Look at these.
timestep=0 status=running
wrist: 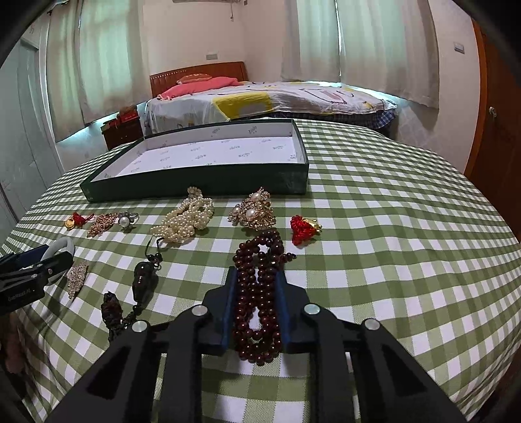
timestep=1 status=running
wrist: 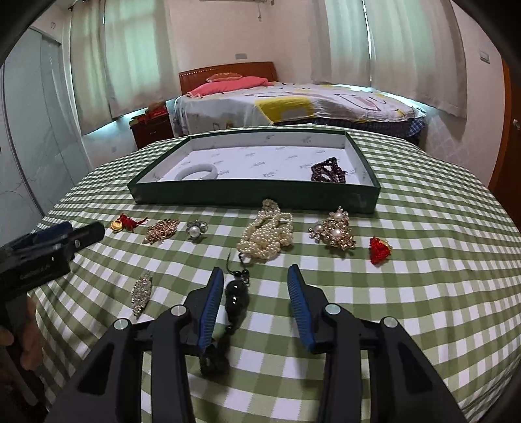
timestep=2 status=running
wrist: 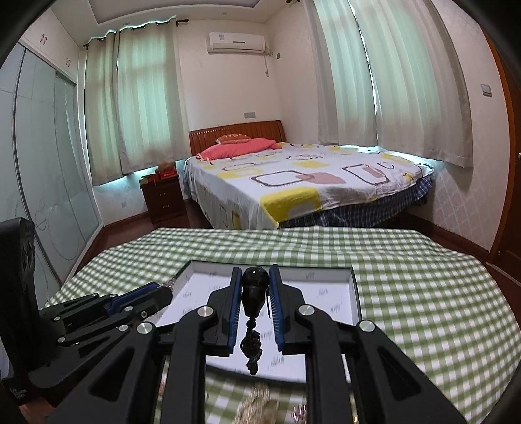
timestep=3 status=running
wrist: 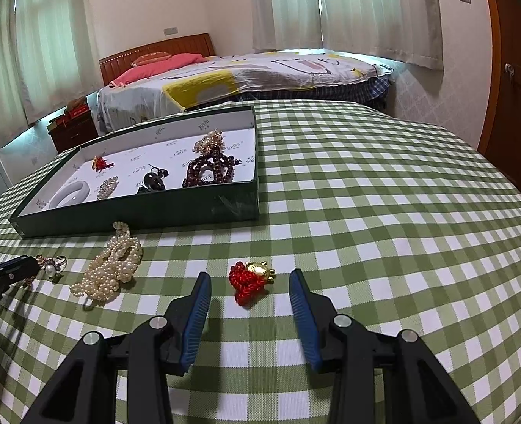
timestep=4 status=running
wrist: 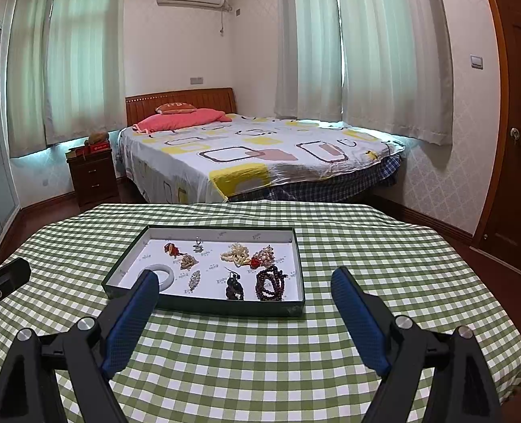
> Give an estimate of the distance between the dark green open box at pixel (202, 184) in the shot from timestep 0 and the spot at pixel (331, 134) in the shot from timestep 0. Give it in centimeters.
30.2
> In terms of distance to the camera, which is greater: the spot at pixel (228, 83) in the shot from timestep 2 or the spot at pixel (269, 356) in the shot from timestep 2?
spot at pixel (228, 83) in the shot from timestep 2
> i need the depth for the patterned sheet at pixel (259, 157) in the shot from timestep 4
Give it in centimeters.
92.2
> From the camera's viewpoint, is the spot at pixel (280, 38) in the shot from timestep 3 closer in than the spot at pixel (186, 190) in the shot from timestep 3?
no
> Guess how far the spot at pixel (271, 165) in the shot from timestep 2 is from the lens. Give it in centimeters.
113.9
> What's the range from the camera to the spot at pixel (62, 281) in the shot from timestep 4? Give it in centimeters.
36.6
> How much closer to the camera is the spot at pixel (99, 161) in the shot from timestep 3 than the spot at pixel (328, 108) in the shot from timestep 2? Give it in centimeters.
143.5
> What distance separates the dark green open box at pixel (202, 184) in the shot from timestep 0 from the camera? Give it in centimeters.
20.2
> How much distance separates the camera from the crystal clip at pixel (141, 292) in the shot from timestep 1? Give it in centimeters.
14.4
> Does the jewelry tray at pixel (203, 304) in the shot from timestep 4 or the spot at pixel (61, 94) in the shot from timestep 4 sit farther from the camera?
spot at pixel (61, 94) in the shot from timestep 4
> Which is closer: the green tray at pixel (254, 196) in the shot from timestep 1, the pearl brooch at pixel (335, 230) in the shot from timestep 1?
pearl brooch
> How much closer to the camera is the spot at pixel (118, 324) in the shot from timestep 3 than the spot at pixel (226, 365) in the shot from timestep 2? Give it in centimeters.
10.7
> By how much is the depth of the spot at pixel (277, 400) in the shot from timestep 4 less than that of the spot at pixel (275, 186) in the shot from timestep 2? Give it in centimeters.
49.6
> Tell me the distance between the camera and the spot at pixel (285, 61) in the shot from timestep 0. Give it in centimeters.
163.3
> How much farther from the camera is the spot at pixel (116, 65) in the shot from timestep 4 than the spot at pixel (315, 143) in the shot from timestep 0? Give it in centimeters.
150.0
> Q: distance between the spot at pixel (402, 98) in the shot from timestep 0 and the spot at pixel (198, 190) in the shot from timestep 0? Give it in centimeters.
166.3
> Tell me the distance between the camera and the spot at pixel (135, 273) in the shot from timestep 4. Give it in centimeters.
41.5
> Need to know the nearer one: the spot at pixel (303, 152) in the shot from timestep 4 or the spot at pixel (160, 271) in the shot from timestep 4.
spot at pixel (160, 271) in the shot from timestep 4
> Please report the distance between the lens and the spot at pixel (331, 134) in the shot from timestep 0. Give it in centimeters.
36.1
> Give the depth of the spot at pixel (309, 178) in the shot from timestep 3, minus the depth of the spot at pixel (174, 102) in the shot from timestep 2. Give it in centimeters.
-173.4
